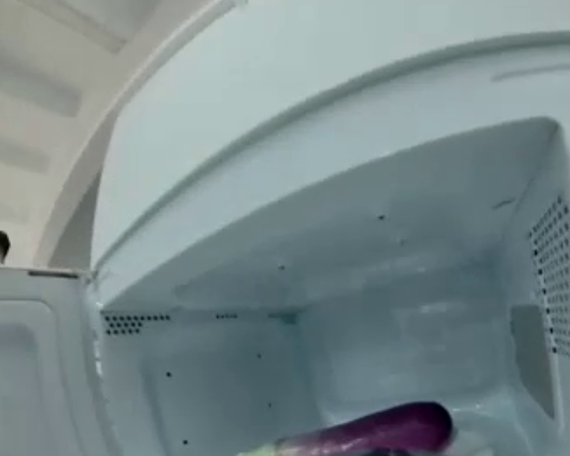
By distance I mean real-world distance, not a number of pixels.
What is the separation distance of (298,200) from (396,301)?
247 mm

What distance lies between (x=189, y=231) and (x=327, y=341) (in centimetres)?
27.6

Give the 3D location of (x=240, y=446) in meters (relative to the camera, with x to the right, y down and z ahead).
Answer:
(-0.061, 0.200, 0.210)

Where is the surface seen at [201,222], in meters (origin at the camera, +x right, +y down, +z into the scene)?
(-0.035, -0.003, 0.121)

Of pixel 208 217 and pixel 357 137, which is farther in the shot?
pixel 208 217

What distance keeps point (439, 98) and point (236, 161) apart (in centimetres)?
7.6

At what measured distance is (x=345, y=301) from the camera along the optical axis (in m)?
0.33

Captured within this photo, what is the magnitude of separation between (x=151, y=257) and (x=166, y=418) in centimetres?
14.2

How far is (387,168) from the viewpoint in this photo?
0.281ft

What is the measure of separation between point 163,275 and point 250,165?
0.274 ft

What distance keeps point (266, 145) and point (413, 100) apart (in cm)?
5.3

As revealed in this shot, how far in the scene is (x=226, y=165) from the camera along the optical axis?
0.12 m

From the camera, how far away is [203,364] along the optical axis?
0.781 feet

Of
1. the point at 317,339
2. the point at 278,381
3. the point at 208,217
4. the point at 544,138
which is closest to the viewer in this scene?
the point at 544,138

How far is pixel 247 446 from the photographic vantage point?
21.3 centimetres

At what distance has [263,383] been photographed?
0.27 m

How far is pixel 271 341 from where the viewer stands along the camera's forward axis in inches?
12.44

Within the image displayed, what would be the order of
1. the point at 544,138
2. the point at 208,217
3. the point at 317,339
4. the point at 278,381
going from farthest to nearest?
the point at 317,339 → the point at 278,381 → the point at 208,217 → the point at 544,138

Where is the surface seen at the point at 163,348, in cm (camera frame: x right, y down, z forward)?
(-11.0, 9.4, 22.0)

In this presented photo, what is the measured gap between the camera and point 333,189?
9.6 cm

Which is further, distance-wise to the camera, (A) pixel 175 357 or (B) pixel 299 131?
(A) pixel 175 357

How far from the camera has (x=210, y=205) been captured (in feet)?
0.39

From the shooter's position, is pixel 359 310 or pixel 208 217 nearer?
pixel 208 217
